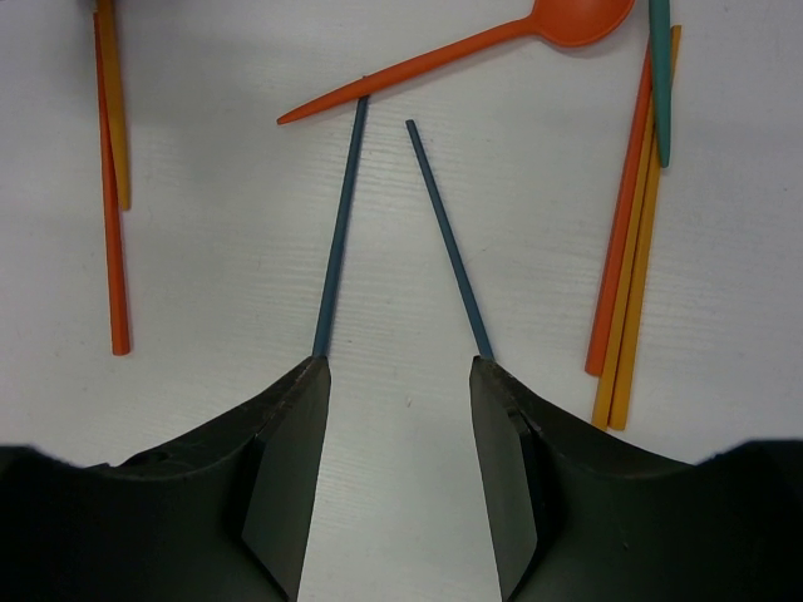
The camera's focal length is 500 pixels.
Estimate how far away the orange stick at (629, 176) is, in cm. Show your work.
Actual size ≈ 14.5 cm
Endpoints: (593, 373), (651, 63)
Size in pixels = sqrt((651 - 593)^2 + (373 - 63)^2) = 315 px
Distance from the camera = focal length * actual size / size in pixels = 500 * 14.5 / 315 = 23.0 cm
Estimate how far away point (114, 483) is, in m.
0.04
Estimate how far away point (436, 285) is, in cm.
24.2
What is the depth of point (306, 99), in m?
0.25
